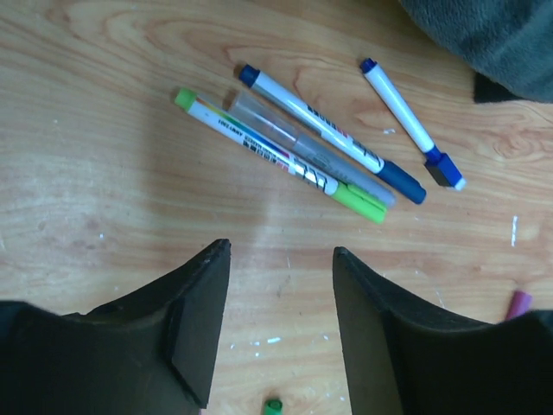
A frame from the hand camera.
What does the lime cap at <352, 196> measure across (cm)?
1.3 cm

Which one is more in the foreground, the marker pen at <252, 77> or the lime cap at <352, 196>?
the marker pen

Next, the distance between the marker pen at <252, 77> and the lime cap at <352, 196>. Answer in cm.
8.8 cm

